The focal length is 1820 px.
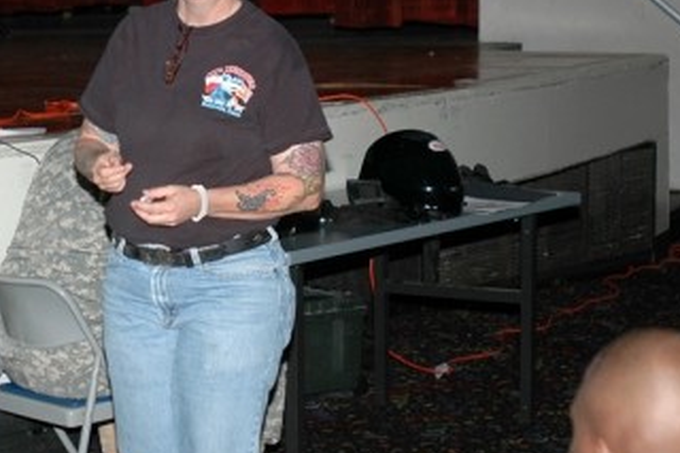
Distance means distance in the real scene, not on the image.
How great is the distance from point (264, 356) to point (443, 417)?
7.60ft

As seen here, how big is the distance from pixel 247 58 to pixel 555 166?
439 centimetres

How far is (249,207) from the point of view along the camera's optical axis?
313 cm

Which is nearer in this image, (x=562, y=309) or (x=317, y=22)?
(x=562, y=309)

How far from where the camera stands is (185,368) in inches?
125

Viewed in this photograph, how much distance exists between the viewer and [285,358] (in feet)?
14.8

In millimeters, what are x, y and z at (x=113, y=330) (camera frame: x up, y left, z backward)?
(-186, 405, -3248)

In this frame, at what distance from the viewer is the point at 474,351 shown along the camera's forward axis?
6.32m

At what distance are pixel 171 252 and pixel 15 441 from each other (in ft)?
5.01

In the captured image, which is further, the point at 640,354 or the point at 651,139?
the point at 651,139

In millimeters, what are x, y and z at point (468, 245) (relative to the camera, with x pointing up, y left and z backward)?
(-78, -520, -7408)

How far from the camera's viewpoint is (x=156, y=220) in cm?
305

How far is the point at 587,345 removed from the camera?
21.1ft

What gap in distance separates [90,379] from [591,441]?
240 centimetres

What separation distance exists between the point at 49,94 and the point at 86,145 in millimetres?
3349

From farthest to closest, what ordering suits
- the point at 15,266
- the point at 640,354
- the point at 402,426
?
the point at 402,426 > the point at 15,266 > the point at 640,354

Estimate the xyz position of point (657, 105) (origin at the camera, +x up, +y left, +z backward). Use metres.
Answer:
(0.58, -1.51, -8.77)

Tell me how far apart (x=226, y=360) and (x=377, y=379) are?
2.51 metres

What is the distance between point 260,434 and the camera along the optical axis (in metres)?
3.26

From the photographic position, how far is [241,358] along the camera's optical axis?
3158 mm

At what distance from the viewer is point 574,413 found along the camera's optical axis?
186cm

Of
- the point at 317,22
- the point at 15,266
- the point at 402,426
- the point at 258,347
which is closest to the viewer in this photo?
the point at 258,347

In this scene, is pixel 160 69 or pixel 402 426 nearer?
pixel 160 69
